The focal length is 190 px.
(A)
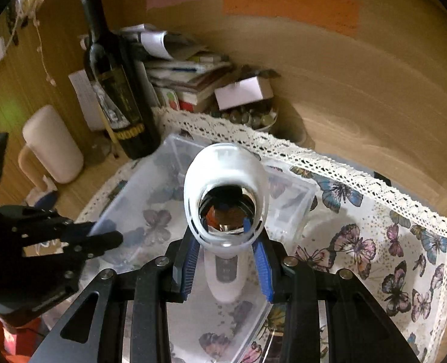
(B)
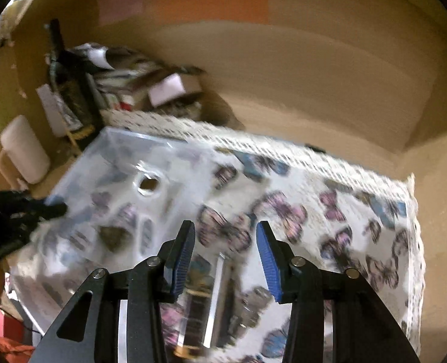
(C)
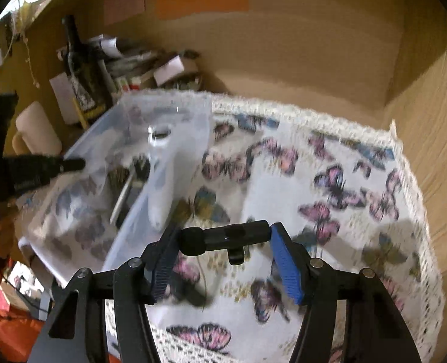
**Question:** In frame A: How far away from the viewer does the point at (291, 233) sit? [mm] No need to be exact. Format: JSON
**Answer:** {"estimate_mm": 201}

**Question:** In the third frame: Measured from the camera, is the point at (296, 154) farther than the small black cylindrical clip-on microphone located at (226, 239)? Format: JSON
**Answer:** {"estimate": true}

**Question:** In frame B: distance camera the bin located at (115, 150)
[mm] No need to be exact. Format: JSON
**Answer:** {"estimate_mm": 246}

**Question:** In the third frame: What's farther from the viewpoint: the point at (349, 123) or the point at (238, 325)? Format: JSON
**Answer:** {"estimate": "point at (349, 123)"}

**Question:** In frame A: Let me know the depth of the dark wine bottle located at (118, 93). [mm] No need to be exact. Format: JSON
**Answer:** {"estimate_mm": 205}

